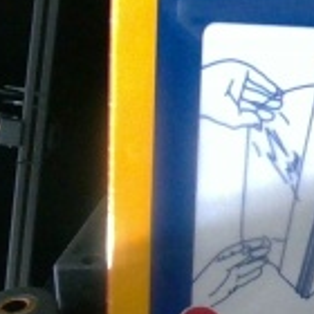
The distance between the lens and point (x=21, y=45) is 0.916 metres.
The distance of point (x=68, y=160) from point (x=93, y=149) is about 0.050 metres.
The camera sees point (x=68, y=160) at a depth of 0.936 metres.
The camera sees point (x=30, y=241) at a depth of 0.916 metres.
